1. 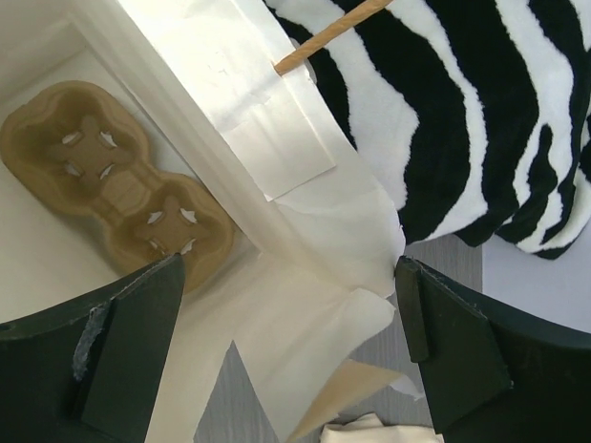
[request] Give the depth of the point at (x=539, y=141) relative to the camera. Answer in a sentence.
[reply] Seen from the camera, the point at (x=539, y=141) lies at a depth of 12.7 inches.
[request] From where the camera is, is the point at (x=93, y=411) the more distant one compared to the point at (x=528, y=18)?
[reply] no
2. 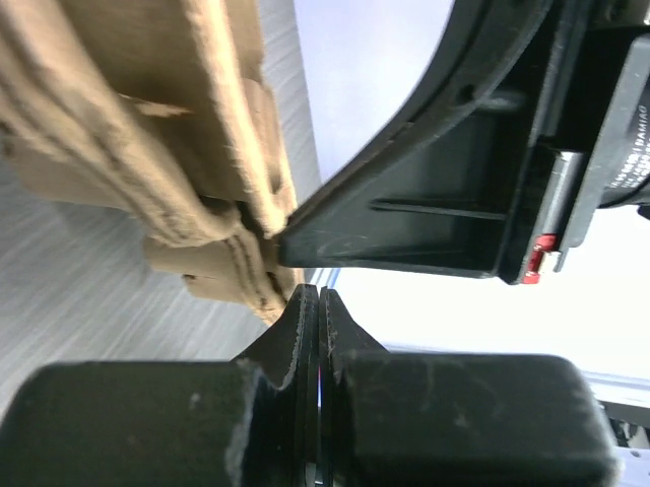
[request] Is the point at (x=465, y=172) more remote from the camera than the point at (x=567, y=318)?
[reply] no
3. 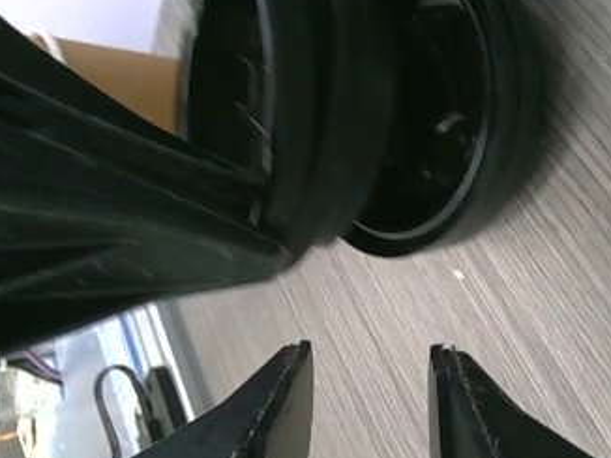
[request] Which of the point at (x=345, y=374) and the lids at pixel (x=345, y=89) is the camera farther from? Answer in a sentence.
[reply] Of the point at (x=345, y=374) and the lids at pixel (x=345, y=89), the one farther from the camera is the point at (x=345, y=374).
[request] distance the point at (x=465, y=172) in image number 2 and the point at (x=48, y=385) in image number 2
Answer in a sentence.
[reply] Taking depth into account, the point at (x=465, y=172) in image number 2 and the point at (x=48, y=385) in image number 2 are 5.4 inches apart.
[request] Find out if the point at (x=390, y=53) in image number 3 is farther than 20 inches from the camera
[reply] no
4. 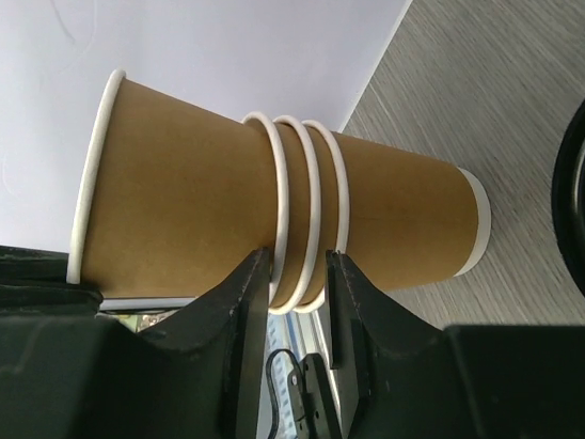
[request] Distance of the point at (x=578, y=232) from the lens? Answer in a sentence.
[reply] The scene depth at the point at (x=578, y=232) is 4.6 inches.
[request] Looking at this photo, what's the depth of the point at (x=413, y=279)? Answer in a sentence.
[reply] The z-distance from the camera to the point at (x=413, y=279) is 7.5 inches.
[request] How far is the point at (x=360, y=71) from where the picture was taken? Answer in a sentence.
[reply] The picture puts the point at (x=360, y=71) at a depth of 15.5 inches.
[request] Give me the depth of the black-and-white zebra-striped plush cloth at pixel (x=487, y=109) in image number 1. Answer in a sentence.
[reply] Along the camera's viewing axis, the black-and-white zebra-striped plush cloth at pixel (x=487, y=109) in image number 1 is 11.8 inches out.
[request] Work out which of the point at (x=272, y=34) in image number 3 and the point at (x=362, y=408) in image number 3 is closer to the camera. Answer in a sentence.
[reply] Of the point at (x=272, y=34) in image number 3 and the point at (x=362, y=408) in image number 3, the one in front from the camera's view is the point at (x=272, y=34) in image number 3.
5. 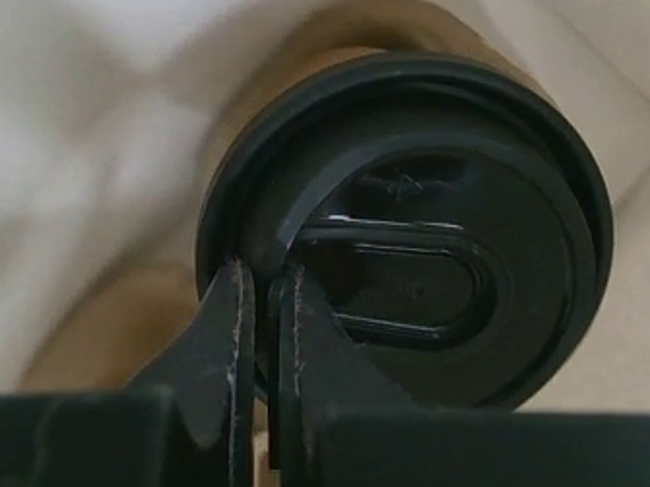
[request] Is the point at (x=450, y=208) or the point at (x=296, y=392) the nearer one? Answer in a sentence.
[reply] When the point at (x=450, y=208) and the point at (x=296, y=392) are compared by distance to the camera, the closer is the point at (x=296, y=392).
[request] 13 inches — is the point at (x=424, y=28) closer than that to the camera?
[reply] yes
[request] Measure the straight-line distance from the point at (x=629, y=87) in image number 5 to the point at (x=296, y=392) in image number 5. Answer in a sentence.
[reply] The 3D distance between the point at (x=629, y=87) in image number 5 and the point at (x=296, y=392) in image number 5 comes to 8.9 inches.
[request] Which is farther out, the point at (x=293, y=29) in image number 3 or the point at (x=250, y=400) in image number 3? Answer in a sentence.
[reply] Between the point at (x=293, y=29) in image number 3 and the point at (x=250, y=400) in image number 3, the greater distance from the camera belongs to the point at (x=293, y=29) in image number 3.
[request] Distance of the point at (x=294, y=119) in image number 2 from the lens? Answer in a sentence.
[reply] The picture puts the point at (x=294, y=119) in image number 2 at a depth of 15.9 inches.
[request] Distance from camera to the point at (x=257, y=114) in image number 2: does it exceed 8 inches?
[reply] no
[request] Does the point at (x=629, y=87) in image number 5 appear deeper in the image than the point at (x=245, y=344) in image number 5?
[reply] yes
